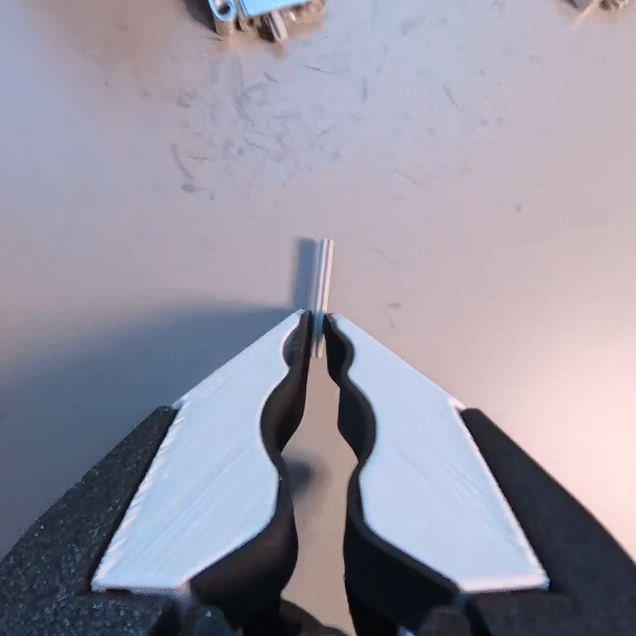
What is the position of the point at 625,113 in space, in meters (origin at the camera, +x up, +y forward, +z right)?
(0.076, 0.186, 0.119)

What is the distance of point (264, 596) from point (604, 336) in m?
0.159

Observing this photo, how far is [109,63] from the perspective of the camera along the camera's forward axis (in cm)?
16.3

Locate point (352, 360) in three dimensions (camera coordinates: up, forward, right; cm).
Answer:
(-1.2, 11.2, 0.9)

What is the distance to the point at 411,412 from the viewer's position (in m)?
0.094

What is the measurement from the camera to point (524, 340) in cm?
16.8

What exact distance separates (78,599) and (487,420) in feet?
0.250

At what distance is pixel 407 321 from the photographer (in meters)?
0.163

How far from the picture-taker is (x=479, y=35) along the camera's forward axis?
7.20 inches

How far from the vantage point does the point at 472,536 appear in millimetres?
67

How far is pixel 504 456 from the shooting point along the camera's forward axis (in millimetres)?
82

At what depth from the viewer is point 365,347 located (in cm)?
11.7

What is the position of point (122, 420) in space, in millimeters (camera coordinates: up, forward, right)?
(-34, 146, -62)

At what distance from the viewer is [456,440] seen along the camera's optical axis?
0.086m

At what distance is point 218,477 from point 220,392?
25mm
